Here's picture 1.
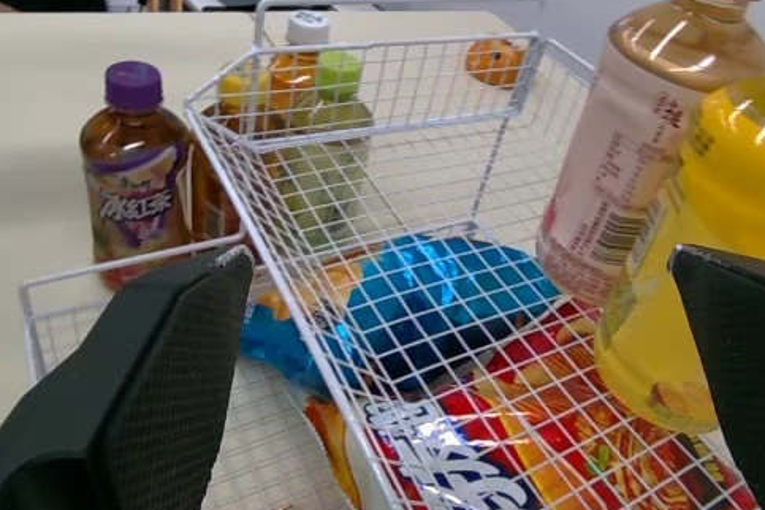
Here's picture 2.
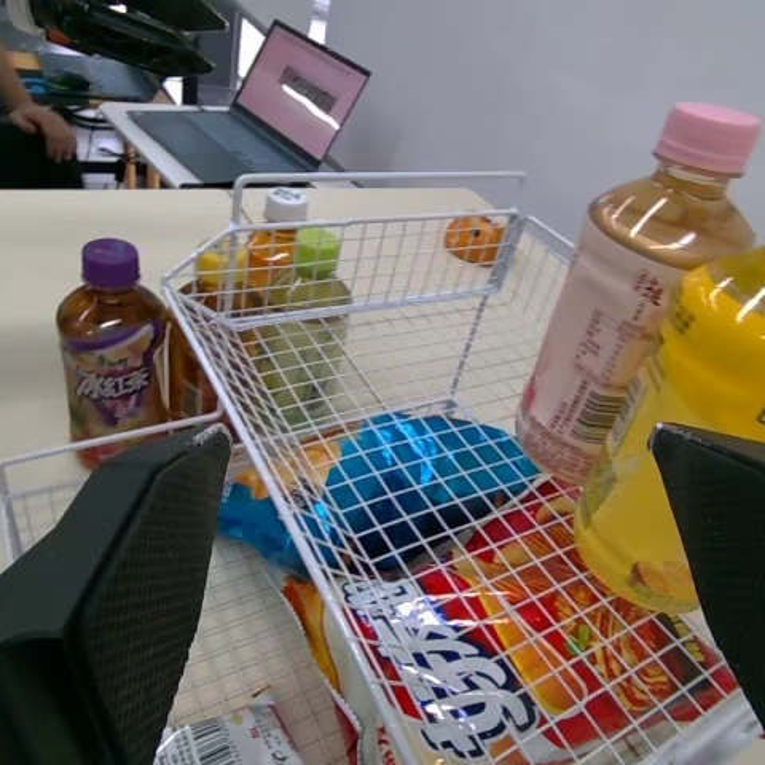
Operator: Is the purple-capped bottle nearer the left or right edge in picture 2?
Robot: Left
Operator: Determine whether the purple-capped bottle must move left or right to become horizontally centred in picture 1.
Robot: Right
